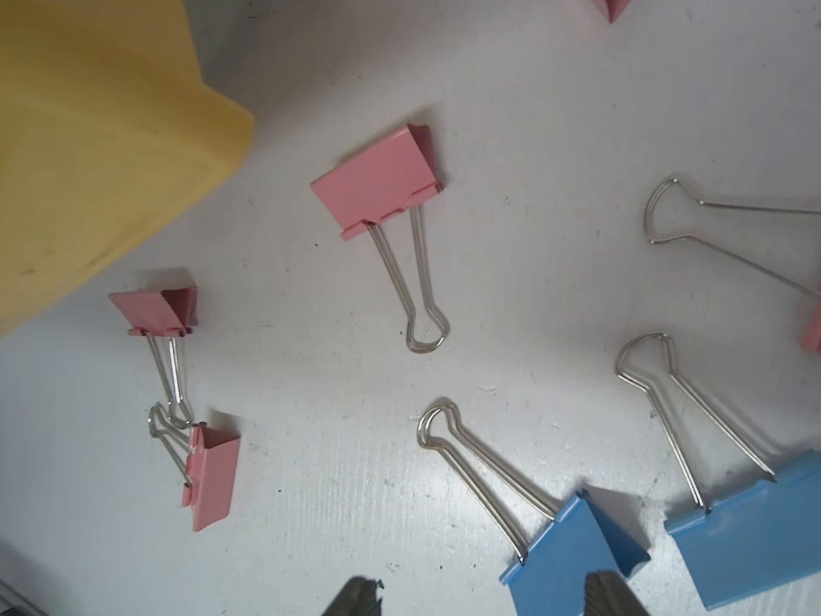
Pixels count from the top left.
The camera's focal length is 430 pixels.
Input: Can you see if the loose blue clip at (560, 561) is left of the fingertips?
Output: no
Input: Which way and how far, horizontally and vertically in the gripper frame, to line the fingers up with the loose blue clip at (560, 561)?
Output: 3.6cm to the right and 4.8cm down
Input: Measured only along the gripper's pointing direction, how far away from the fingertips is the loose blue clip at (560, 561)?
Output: 4.5cm
